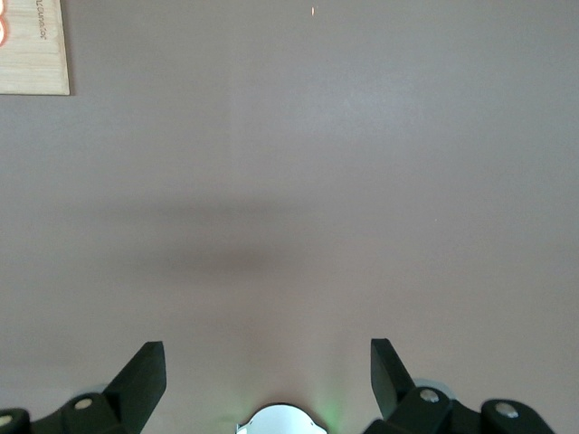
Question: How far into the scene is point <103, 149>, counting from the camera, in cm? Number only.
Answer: 62.0

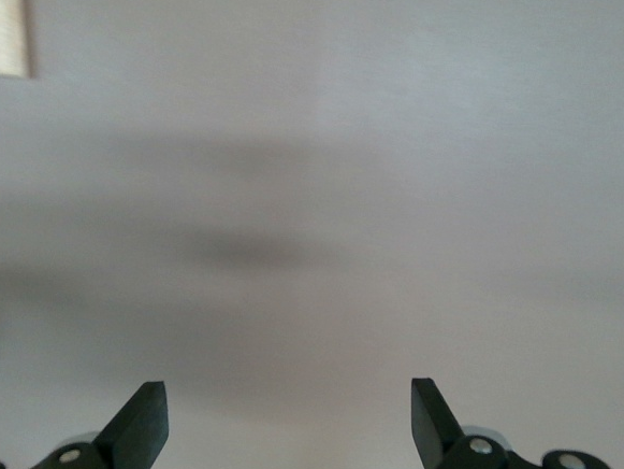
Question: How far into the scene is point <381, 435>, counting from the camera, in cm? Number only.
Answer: 46.8

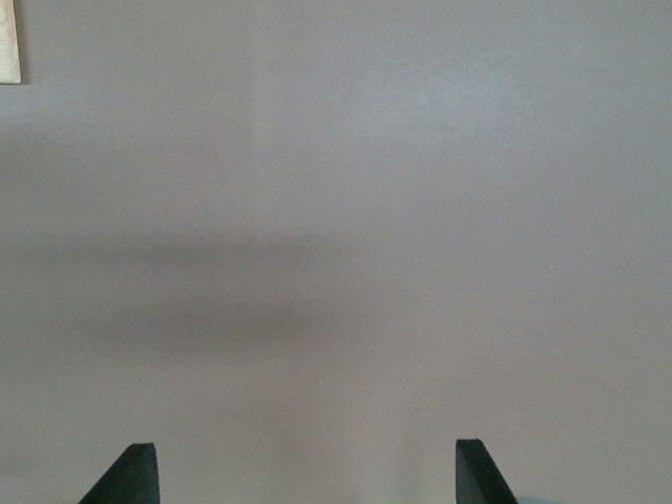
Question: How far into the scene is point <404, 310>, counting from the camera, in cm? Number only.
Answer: 64.4

